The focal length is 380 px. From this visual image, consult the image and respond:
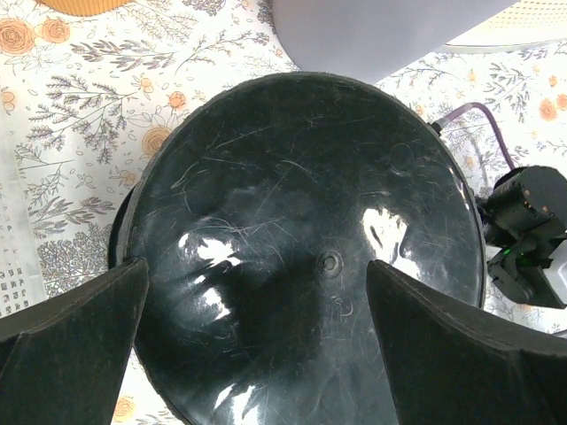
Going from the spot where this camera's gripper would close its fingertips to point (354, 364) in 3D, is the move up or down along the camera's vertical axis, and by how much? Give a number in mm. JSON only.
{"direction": "down", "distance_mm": 50}

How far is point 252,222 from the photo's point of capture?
16.7 cm

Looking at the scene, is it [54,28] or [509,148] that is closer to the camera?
[54,28]

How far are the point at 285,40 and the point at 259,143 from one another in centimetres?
35.1

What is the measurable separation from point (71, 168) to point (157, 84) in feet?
0.434

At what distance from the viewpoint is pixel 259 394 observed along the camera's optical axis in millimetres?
162

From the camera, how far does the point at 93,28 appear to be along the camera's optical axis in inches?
15.96

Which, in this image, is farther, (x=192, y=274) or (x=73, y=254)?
(x=73, y=254)

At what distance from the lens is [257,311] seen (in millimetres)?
165

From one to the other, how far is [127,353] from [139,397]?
31.7 cm

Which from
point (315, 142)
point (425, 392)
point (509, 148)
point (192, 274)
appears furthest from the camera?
point (509, 148)

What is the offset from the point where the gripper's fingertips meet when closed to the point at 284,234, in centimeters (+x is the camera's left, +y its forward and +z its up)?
(-1.1, 2.2, 1.1)

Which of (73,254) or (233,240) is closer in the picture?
(233,240)

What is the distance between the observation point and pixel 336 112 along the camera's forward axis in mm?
182

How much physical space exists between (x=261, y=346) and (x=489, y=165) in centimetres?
53.9

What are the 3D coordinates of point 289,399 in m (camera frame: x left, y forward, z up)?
(-0.002, 0.166, -0.082)

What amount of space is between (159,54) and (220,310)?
0.366 meters

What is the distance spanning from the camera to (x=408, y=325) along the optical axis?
0.357 feet

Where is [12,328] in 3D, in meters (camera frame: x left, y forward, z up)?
(0.057, 0.077, -0.024)

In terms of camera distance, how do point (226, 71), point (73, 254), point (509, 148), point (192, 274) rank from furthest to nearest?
1. point (509, 148)
2. point (226, 71)
3. point (73, 254)
4. point (192, 274)

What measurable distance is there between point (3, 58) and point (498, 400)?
0.484 metres

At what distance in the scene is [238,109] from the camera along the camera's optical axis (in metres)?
0.166

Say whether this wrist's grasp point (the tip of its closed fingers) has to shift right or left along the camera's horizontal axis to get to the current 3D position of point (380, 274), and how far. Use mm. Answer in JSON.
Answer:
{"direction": "right", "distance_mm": 44}

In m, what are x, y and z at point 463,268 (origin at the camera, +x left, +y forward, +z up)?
(-0.093, 0.201, -0.029)

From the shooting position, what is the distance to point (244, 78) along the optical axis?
46.0cm

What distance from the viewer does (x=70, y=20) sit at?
397 mm

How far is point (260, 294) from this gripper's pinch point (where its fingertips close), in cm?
2.3
